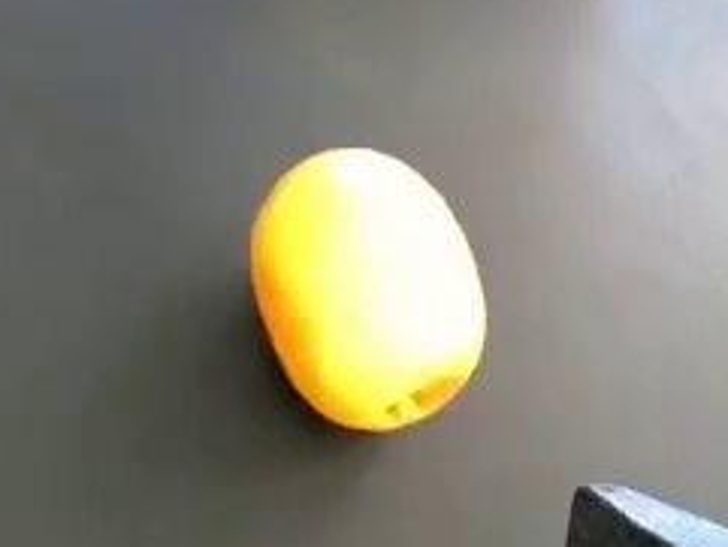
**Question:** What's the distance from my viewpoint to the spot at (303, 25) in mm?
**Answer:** 377 millimeters

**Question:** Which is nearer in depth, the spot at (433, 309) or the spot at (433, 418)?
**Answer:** the spot at (433, 309)

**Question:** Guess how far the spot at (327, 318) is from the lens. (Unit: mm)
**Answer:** 248 millimeters

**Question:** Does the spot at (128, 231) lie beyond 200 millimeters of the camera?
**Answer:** yes

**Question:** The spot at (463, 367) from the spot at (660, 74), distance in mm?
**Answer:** 209 millimeters

